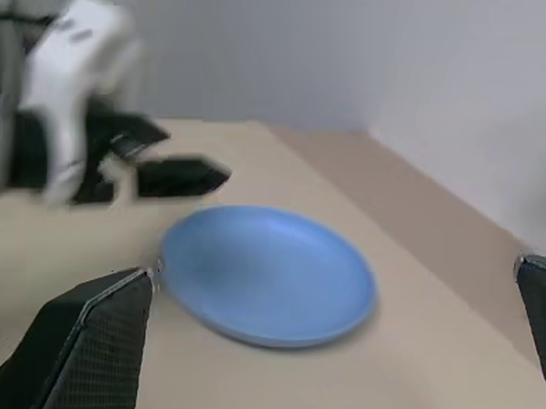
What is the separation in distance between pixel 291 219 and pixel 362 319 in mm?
148

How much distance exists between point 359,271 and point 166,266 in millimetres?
182

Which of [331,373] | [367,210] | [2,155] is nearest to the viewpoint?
[2,155]

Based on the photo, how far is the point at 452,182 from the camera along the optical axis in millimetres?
794

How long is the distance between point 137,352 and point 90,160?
0.797 feet

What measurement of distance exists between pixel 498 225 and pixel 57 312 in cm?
73.9

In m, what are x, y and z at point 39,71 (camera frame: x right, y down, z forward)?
(-0.127, -0.072, 0.306)

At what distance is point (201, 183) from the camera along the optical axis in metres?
0.363

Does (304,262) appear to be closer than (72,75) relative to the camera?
No

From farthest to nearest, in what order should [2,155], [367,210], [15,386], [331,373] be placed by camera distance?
[367,210]
[331,373]
[2,155]
[15,386]

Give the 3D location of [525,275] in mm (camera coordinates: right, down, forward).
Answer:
(47, 13, 98)

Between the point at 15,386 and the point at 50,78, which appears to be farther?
the point at 50,78

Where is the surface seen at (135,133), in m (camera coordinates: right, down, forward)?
(-0.081, -0.041, 0.328)

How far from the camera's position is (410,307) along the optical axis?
517 mm

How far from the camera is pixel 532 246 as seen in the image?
27.23 inches

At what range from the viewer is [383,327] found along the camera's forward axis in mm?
479

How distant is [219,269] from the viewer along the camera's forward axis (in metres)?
0.484

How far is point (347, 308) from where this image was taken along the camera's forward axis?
0.466m

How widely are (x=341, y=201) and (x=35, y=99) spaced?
0.443 metres

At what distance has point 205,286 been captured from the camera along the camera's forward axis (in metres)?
0.458

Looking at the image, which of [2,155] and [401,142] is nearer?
[2,155]

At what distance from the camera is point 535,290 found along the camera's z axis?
9.5 centimetres

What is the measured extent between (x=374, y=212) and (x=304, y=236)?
166 mm
